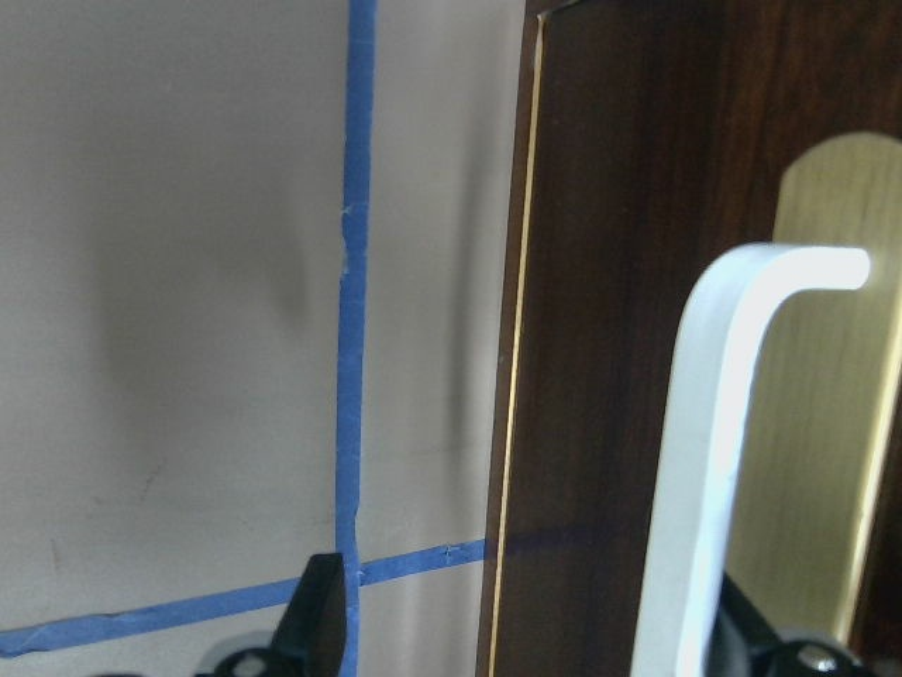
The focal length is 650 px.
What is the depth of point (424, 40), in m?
0.24
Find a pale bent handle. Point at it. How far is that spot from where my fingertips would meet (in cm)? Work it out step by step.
Where the fingertips would meet: at (505, 575), depth ≈ 16.0 cm
Pale bent handle: at (734, 302), depth ≈ 12.5 cm
Ahead = object depth − fingertip depth = 12.5 − 16.0 = -3.5 cm
Right of the fingertips ≈ 4.1 cm
Down from the fingertips ≈ -6.5 cm
Straight-line distance = √(ahead² + right² + down²) = √((-3.5)² + 4.1² + (-6.5)²) = 8.4 cm
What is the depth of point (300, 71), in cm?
22.3
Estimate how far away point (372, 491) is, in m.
0.27
